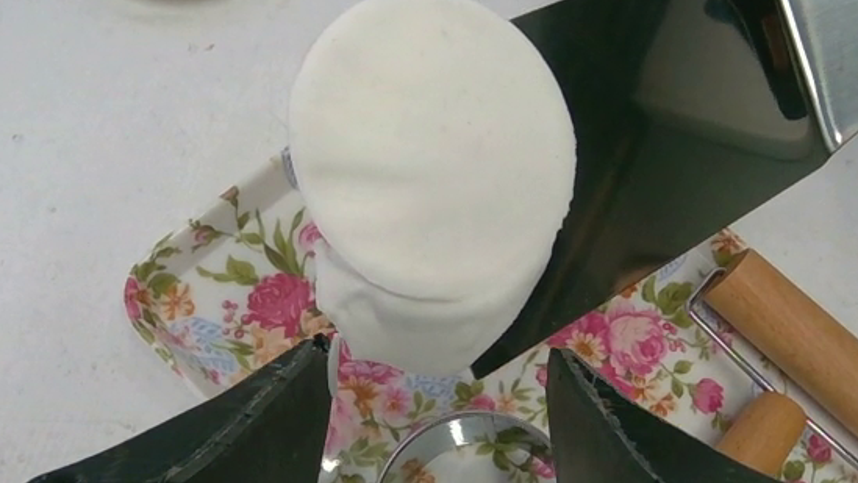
**If the brown wooden roller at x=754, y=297 slid straight toward the gripper, which way would it move across this image, left or right?
[a] left
[b] right**
[a]

**Seen from the wrist camera, should the robot steer its gripper right or left to approach the brown wooden roller?
[a] left
[b] right**
[b]

